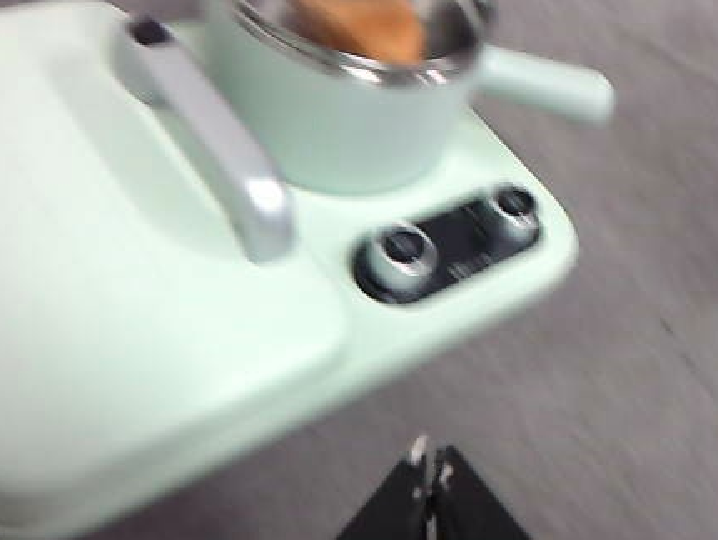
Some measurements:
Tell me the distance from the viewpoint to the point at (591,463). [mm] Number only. 428
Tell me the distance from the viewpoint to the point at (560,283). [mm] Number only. 512
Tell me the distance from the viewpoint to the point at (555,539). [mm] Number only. 394
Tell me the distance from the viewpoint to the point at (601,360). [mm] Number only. 477
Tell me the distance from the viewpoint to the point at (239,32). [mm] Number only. 381
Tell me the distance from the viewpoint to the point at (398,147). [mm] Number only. 412
